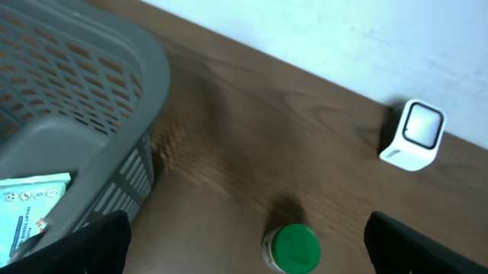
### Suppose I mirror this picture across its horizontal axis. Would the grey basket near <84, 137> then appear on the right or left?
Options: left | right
left

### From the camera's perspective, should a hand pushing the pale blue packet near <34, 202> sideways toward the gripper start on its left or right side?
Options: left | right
left

